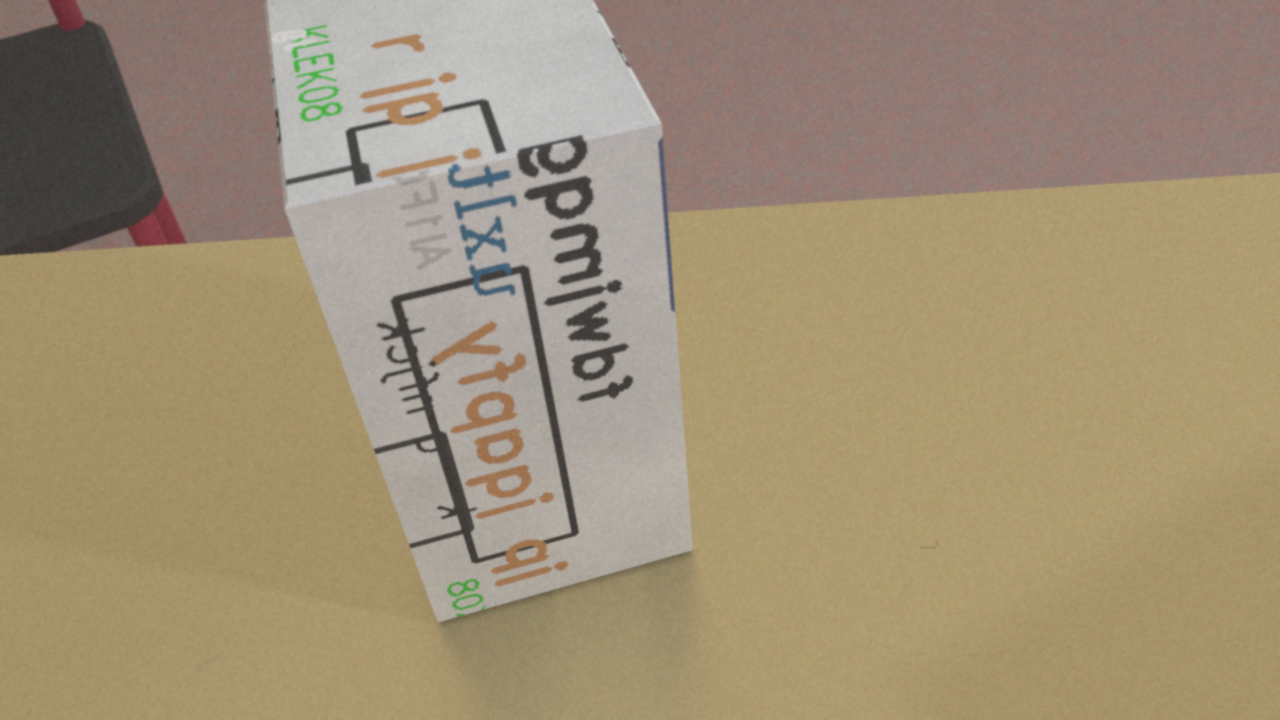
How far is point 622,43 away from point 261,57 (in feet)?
2.271

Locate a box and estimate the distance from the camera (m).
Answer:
[491,280], 0.204 m

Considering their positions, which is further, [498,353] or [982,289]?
[982,289]

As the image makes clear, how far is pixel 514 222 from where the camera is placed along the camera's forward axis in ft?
0.644

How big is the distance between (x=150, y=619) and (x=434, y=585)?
2.97 inches

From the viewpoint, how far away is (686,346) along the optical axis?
0.329 m

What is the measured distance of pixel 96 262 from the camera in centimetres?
37.9

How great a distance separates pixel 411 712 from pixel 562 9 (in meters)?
0.155

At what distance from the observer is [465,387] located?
0.219 metres

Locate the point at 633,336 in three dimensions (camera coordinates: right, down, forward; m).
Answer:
(-0.001, -0.005, 0.223)

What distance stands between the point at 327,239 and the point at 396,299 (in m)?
0.018

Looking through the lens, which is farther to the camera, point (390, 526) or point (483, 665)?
point (390, 526)

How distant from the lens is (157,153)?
1.949 metres

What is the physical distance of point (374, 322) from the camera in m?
0.203

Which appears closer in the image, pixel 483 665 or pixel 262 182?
pixel 483 665

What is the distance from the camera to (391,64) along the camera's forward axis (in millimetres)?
210

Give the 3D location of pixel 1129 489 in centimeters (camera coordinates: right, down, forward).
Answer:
(12.1, 3.2, 28.1)

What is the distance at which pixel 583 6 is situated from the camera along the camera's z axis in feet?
0.724
